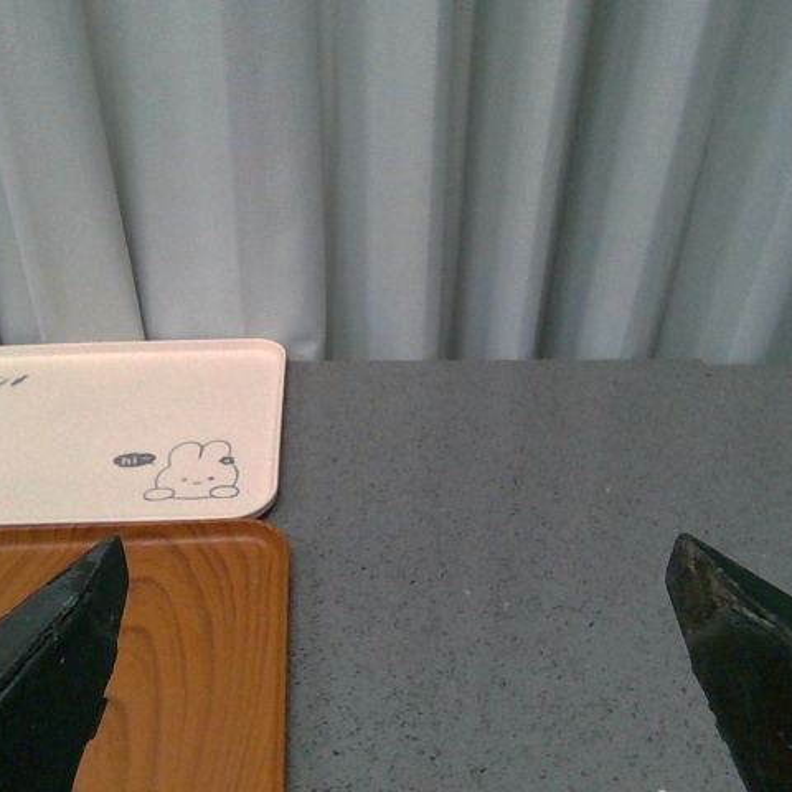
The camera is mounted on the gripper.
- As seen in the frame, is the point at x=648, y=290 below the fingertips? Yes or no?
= No.
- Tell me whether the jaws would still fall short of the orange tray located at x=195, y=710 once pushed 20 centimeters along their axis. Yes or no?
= No.
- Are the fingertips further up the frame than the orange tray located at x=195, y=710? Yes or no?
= Yes.
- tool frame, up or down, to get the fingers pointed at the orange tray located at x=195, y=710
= down
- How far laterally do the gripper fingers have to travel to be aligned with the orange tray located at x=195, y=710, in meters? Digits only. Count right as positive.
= -0.076
